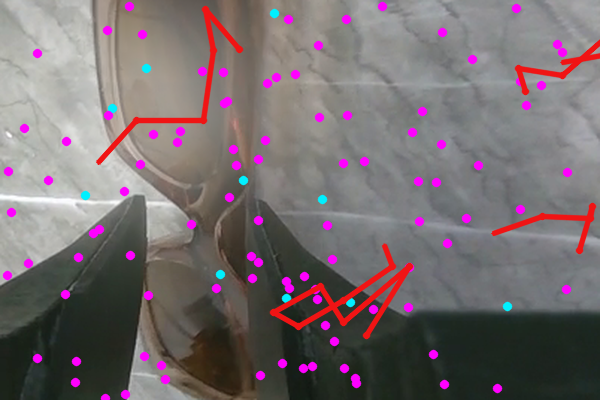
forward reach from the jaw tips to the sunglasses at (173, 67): 0.012 metres
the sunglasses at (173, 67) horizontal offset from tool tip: Left by 0.004 metres
